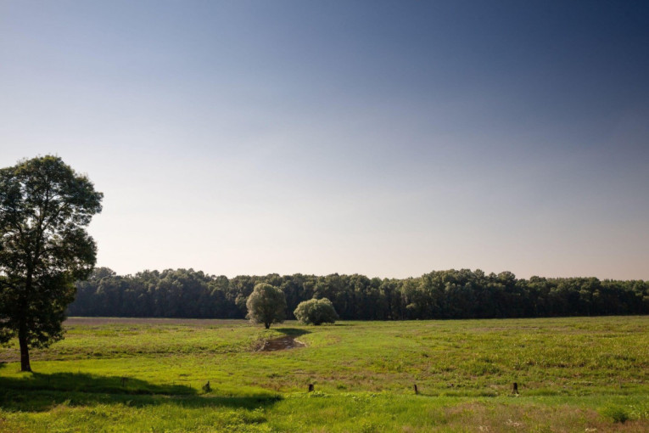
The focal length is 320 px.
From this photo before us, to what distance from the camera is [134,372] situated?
122 ft

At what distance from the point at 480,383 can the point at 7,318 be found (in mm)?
48196

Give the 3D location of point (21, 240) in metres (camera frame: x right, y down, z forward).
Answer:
(-30.96, 2.47, 32.97)

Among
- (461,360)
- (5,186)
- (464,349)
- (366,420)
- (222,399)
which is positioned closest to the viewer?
(366,420)

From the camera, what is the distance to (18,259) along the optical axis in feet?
107

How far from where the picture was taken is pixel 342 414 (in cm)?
2070

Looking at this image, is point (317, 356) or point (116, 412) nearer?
point (116, 412)

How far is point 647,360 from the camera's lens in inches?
1560

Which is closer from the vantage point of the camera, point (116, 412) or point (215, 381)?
point (116, 412)

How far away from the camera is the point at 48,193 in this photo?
3431 cm

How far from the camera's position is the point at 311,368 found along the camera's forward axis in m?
40.6

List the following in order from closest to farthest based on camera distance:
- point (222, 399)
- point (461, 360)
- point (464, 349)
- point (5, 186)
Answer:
point (222, 399), point (5, 186), point (461, 360), point (464, 349)

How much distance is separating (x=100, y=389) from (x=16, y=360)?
1018 inches

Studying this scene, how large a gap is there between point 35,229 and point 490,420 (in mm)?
43848

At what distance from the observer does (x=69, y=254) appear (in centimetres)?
3488

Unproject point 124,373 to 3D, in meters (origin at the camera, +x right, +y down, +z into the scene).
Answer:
(-22.48, 17.58, 36.22)

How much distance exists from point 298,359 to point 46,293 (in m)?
31.6

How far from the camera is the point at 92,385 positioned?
29469 mm

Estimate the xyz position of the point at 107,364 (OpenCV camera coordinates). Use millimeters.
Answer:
(-28430, 19379, 42219)

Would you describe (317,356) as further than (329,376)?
Yes

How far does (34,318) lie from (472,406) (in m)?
41.2

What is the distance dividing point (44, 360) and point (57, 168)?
29.0m

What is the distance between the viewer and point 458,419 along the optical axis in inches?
758
